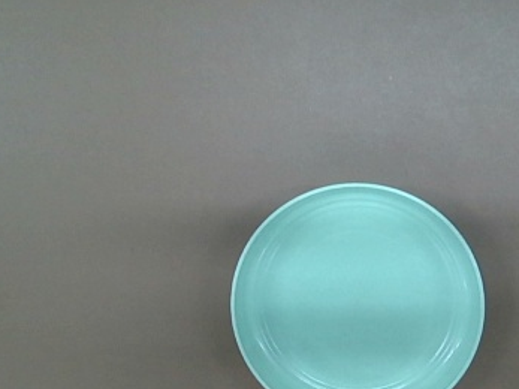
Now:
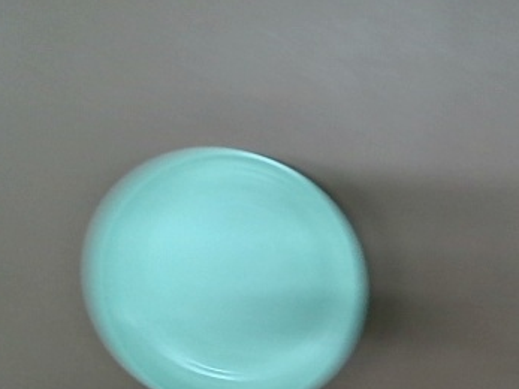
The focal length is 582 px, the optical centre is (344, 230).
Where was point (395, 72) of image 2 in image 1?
[507, 109]
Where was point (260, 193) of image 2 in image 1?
[386, 222]
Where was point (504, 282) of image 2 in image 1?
out of view
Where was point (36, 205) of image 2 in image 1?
[176, 240]
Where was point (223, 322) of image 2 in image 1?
[350, 342]
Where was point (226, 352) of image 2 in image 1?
[353, 370]
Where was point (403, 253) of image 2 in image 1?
[516, 273]
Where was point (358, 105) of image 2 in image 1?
[473, 140]
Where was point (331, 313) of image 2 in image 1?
[452, 330]
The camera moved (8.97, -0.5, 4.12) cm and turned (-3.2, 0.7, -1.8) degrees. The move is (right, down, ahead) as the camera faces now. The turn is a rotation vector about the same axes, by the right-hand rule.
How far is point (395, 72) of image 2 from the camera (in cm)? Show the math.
Match in image 1: (507, 109)
Lens distortion: small
Without the rotation = (507, 109) rotated by (3.2, -0.7, 1.8) degrees = (506, 80)
Shift in x = 506 - 395 = 111 px
Pixels from centre = 506 - 344 = 162 px
Depth = (focal length * move right - pixels from centre * move ahead) / shift = (582 * 8.97 - 162 * 4.12) / 111 = (5220.54 - 667.44) / 111 = 4553.1 / 111 = 41.0 cm
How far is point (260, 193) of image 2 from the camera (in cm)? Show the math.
Match in image 1: (386, 222)
Lens distortion: small
Without the rotation = (386, 222) rotated by (3.2, -0.7, 1.8) degrees = (380, 191)
Shift in x = 380 - 260 = 120 px
Pixels from centre = 380 - 344 = 36 px
Depth = (focal length * move right - pixels from centre * move ahead) / shift = (582 * 8.97 - 36 * 4.12) / 120 = (5220.54 - 148.32) / 120 = 5072.22 / 120 = 42.3 cm
